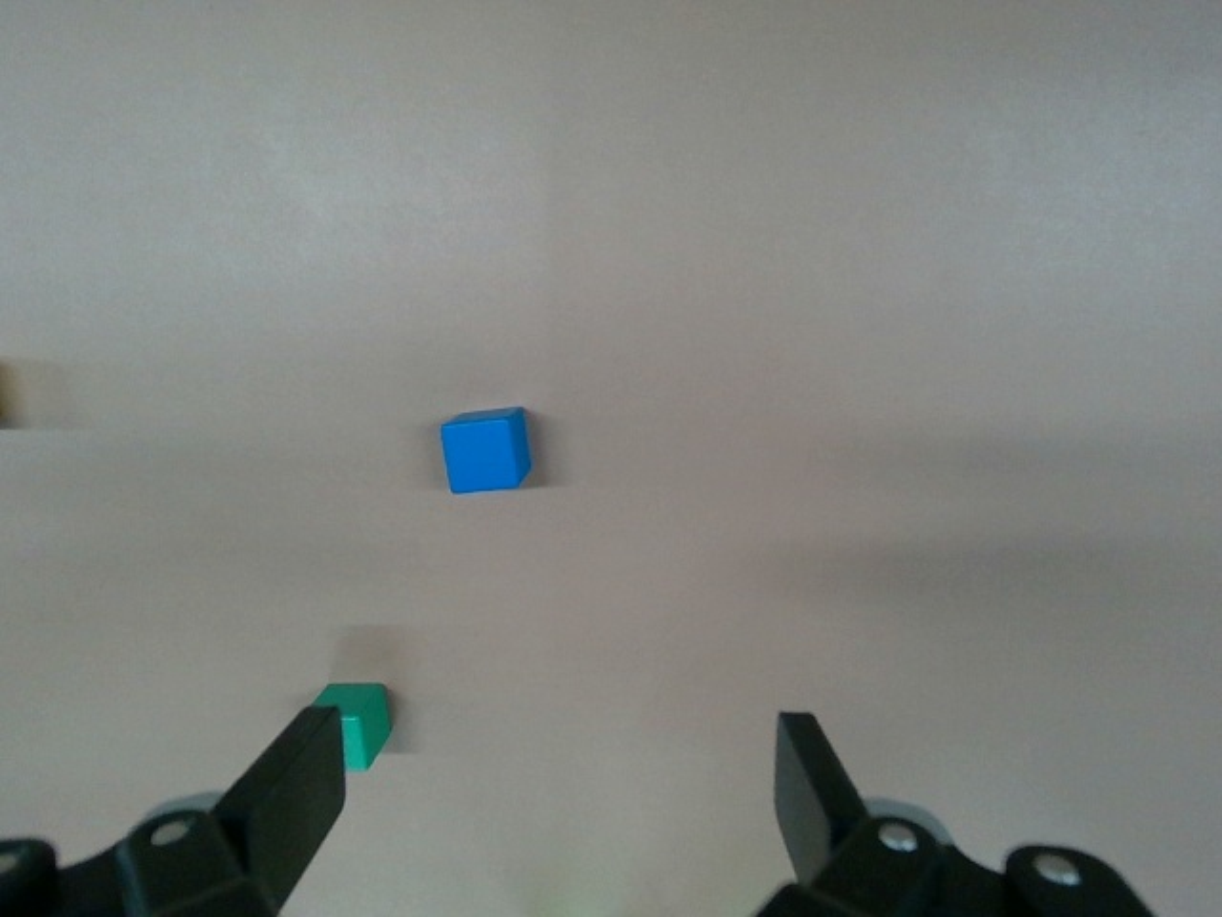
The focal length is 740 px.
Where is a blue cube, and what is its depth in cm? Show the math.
Location: (485, 449)
Edges: (443, 458), (532, 445)
Span in pixels = sqrt((532 - 443)^2 + (458 - 445)^2) = 90 px
Actual span ≈ 6.5 cm
Depth = focal length * actual span / span in pixels = 740 * 6.5 / 90 = 53.4 cm
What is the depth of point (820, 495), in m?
0.545
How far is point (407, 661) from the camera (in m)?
0.602
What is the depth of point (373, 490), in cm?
57.0
